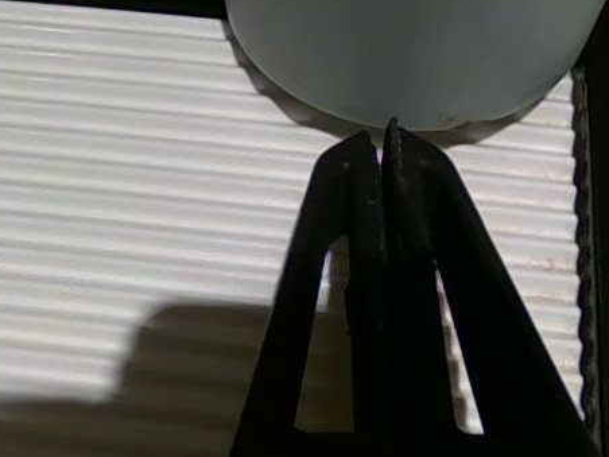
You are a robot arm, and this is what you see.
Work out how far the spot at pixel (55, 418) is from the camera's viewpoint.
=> 119 mm
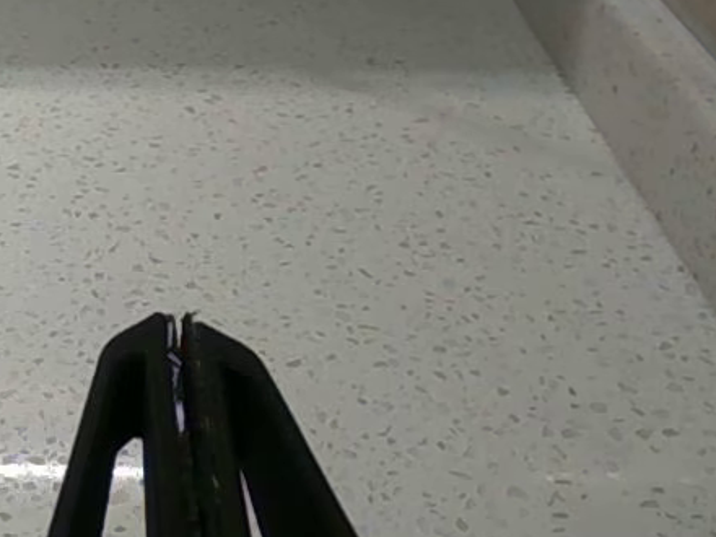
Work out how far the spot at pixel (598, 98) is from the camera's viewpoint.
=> 437 mm
